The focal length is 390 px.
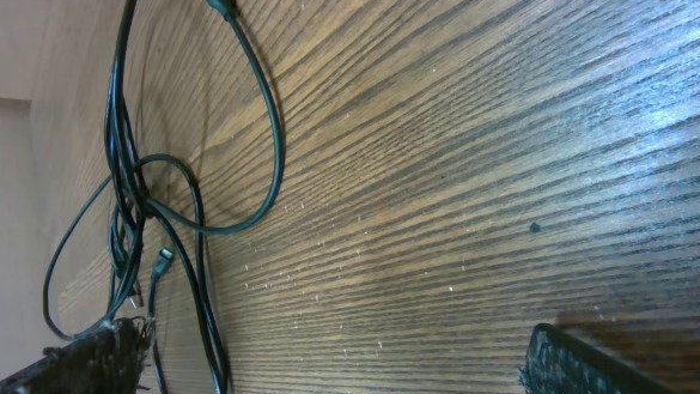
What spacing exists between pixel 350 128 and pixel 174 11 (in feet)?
0.62

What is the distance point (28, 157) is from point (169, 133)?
2.281 feet

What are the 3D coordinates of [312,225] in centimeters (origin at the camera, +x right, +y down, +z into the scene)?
(-1.7, 1.3, 17.8)

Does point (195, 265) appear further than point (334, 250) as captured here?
Yes

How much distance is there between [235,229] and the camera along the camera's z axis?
22.2 centimetres

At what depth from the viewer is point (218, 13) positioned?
22.2 cm

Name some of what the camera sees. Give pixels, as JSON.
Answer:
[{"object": "cables", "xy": [142, 189]}]

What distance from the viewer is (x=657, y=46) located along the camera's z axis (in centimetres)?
9.0

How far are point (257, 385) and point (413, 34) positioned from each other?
0.664ft

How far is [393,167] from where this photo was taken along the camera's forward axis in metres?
0.14

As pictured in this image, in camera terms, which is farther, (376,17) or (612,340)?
(376,17)

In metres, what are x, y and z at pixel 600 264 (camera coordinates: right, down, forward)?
(0.064, 0.017, 0.101)

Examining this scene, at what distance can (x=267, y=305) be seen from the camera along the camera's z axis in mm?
210

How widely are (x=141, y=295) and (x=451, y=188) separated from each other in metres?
0.34

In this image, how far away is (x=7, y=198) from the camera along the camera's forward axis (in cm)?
71.5

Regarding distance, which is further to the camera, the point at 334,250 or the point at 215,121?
the point at 215,121

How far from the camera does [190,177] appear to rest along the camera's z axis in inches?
10.21

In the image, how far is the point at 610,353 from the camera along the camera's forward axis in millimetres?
100
